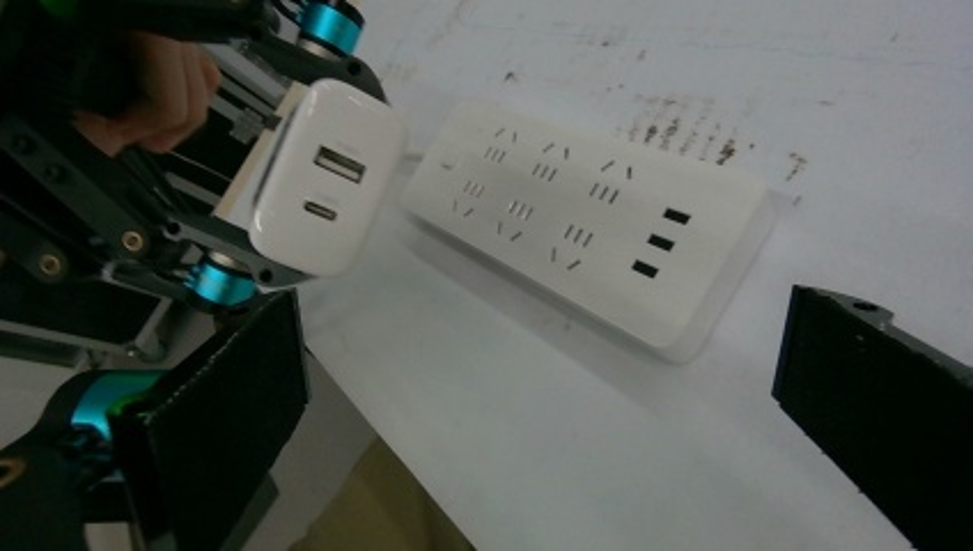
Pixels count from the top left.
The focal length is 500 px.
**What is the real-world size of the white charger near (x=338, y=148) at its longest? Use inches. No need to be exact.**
2 in

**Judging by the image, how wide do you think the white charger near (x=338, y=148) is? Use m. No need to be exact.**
0.03 m

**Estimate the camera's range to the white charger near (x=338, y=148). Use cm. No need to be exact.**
12 cm

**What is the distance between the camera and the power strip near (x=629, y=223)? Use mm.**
237 mm

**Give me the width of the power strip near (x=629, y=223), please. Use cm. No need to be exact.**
8 cm

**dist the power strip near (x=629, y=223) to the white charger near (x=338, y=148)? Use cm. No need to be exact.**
16 cm

